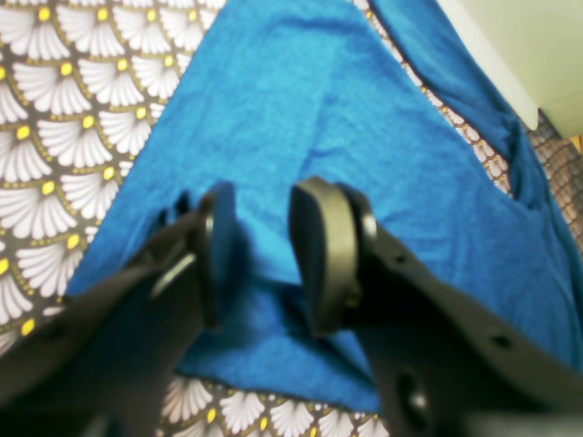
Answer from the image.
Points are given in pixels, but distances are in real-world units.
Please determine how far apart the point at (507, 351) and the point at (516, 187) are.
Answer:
47.2 cm.
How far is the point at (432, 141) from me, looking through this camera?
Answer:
35.1 cm.
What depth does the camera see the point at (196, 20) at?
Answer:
22.3 cm.
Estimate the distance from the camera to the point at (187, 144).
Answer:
20.1 cm.
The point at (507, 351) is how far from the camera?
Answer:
6.0 cm.
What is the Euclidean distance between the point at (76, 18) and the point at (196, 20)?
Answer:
7.1 cm.
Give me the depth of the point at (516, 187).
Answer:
45.7 cm.
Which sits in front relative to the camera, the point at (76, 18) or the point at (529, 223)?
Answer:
The point at (76, 18).
